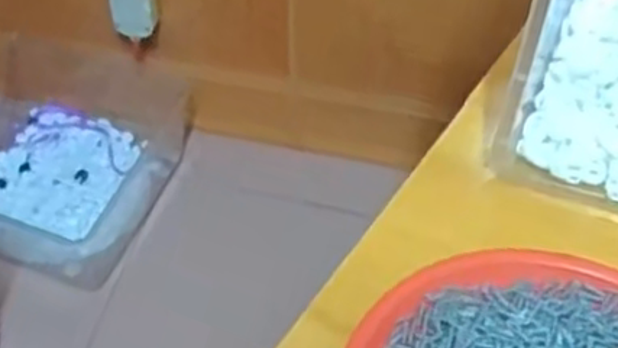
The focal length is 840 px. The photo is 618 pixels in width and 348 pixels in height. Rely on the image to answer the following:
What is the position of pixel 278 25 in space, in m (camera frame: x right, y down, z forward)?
(-0.039, -0.188, 1.071)

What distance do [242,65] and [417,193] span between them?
653 millimetres

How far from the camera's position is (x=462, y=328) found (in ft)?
1.481

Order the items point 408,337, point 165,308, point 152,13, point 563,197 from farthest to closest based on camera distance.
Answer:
point 165,308, point 152,13, point 563,197, point 408,337

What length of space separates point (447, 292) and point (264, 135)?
83.7 centimetres

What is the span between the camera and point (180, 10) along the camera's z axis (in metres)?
1.080

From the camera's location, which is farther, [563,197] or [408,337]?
[563,197]

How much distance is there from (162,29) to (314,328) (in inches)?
28.34

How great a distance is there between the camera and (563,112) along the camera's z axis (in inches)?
21.39

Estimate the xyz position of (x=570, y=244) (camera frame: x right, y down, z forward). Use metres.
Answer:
(0.151, 0.041, 0.515)

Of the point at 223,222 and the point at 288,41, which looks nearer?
the point at 288,41

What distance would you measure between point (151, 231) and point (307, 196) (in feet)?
0.924

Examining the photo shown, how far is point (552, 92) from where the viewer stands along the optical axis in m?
0.548

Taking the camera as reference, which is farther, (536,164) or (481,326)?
(536,164)

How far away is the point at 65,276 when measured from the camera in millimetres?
1100

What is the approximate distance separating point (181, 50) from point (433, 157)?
651 mm

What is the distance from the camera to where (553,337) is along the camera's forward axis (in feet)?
1.482

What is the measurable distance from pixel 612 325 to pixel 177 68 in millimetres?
816

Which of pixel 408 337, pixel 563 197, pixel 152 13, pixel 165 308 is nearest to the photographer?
pixel 408 337

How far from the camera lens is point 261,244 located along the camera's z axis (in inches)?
53.15

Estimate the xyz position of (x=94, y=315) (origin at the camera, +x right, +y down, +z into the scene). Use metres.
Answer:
(-0.279, 0.184, 1.078)

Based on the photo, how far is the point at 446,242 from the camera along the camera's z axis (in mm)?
510

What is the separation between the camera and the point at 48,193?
1.167 metres
